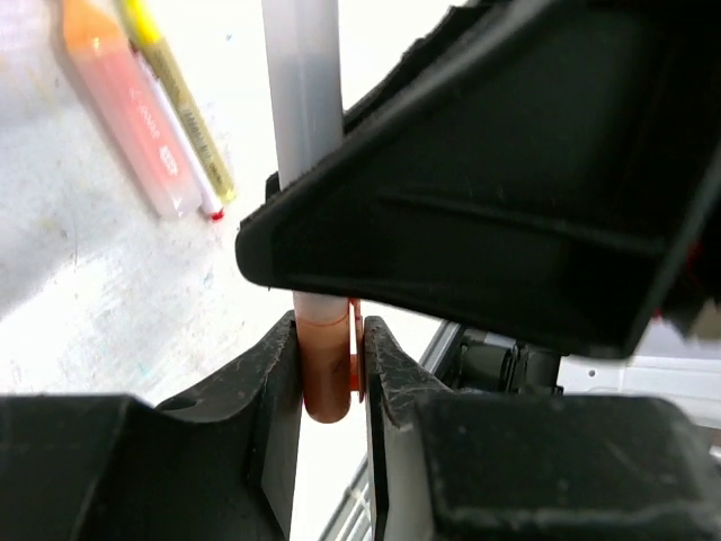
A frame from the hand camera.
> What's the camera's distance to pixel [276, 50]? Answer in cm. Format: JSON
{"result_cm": 8.1}
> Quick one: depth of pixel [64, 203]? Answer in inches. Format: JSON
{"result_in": 7.0}
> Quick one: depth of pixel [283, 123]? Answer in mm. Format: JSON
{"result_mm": 88}
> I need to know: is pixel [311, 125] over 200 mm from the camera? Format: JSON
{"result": false}
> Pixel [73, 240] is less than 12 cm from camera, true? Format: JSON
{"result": false}
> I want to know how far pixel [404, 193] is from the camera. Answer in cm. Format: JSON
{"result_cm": 8.4}
